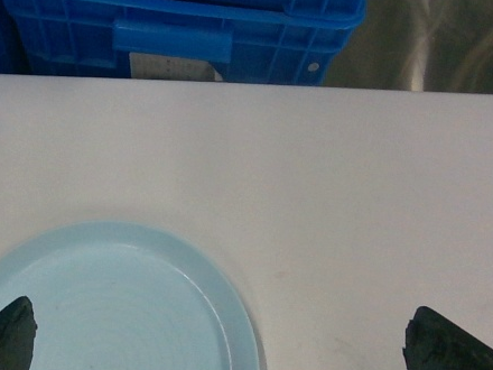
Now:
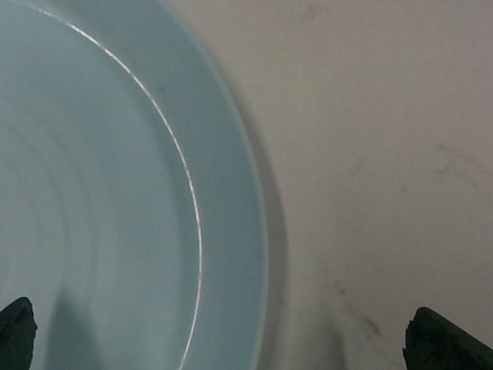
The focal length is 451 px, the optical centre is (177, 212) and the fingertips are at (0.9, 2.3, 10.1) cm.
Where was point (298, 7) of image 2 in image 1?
[274, 271]
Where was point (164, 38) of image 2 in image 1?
[217, 285]
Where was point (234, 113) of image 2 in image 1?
[246, 317]
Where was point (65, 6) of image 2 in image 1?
[175, 263]
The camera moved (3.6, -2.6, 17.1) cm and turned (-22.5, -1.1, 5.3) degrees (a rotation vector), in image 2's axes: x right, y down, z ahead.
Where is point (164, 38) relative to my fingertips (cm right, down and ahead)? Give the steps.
Same point in image 1: (217, 285)
Lens distortion: small
Corrected for the turn = (217, 285) rotated by (22.5, 1.1, -5.3) degrees = (225, 101)
Parallax in y = 101 - 38 = 63 px
Pixels from centre = 101 - 212 = -111 px
Depth = (focal length · move down - pixels from centre · move ahead) / parallax = (451 · (-2.6) - (-111) · 17.1) / 63 = (-1172.6 - (-1898.1)) / 63 = 725.5 / 63 = 11.5 cm
Right of the camera = (x - centre x) · depth / focal length = (164 - 177) · 11.5 / 451 = -0.3 cm
Down from the camera = (y - centre y) · depth / focal length = (38 - 212) · 11.5 / 451 = -4.4 cm
From the fingertips = (right, down, depth) - fingertips = (-0.3, -4.4, 11.5) - (0.9, 2.3, 10.1) = (-1.2, -6.7, 1.4) cm
Would closing now pinch that exact spot? no
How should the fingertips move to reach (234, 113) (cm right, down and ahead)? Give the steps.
Same point in image 1: (246, 317)
Lens distortion: small, but the point shifts too little to triangulate reliably
Depth by eye ≈ 12.4 cm
Right of the camera = (x - centre x) · depth / focal length = (234 - 177) · 12.4 / 451 = 1.6 cm
Down from the camera = (y - centre y) · depth / focal length = (113 - 212) · 12.4 / 451 = -2.7 cm
From the fingertips = (right, down, depth) - fingertips = (1.6, -2.7, 12.4) - (0.9, 2.3, 10.1) = (0.7, -5.0, 2.3) cm
Would closing now pinch that exact spot? no
